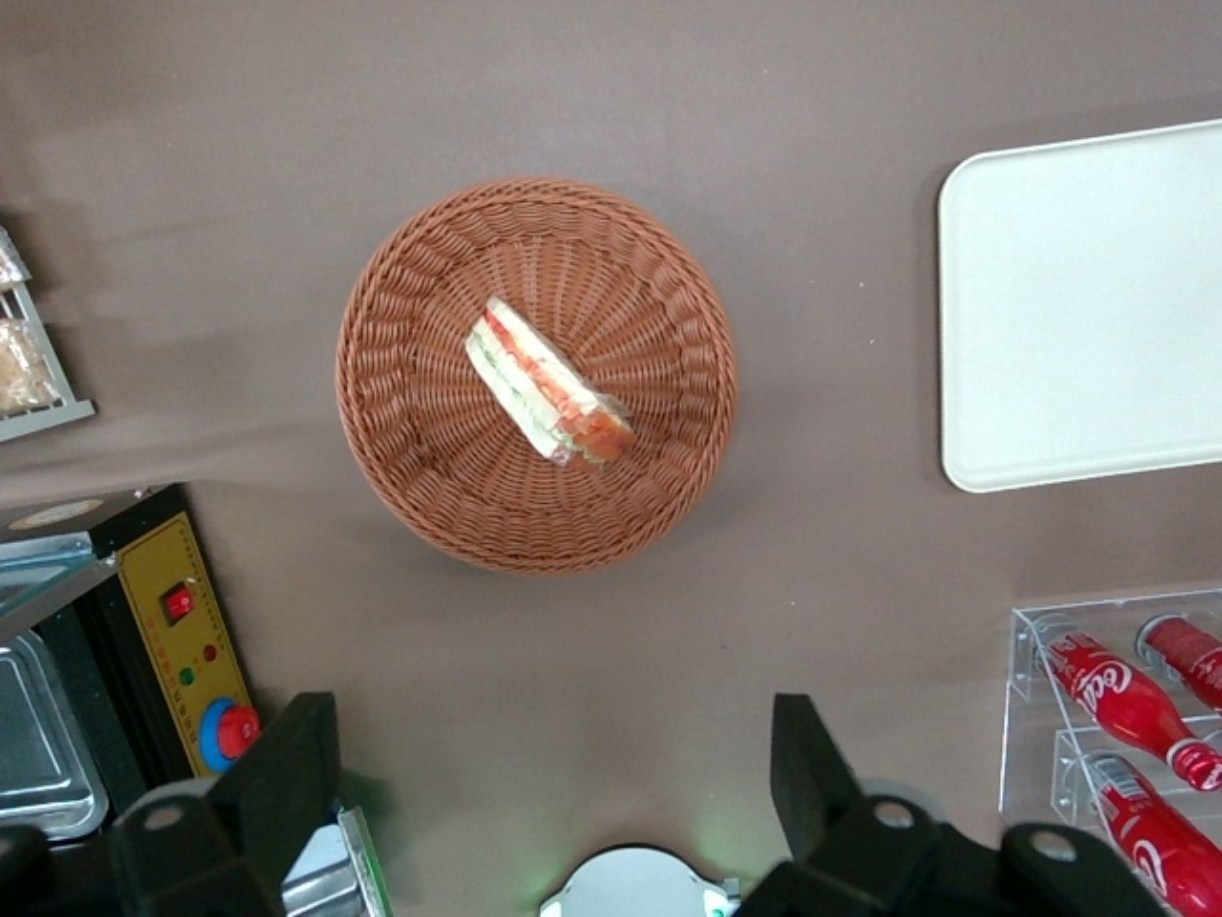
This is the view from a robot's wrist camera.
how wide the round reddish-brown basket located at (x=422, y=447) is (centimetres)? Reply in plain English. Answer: Edge to edge, the round reddish-brown basket located at (x=422, y=447) spans 29.0 cm.
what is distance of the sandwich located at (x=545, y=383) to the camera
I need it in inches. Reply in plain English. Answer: From the viewpoint of this photo, the sandwich located at (x=545, y=383) is 19.5 in away.
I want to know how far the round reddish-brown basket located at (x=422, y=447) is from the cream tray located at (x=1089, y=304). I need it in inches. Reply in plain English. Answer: The Euclidean distance from the round reddish-brown basket located at (x=422, y=447) to the cream tray located at (x=1089, y=304) measures 21.2 in.
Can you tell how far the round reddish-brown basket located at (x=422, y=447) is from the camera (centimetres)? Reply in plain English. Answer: The distance from the camera to the round reddish-brown basket located at (x=422, y=447) is 59.5 cm.
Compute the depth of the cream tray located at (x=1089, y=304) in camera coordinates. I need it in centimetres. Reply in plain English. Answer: The depth of the cream tray located at (x=1089, y=304) is 57.9 cm.
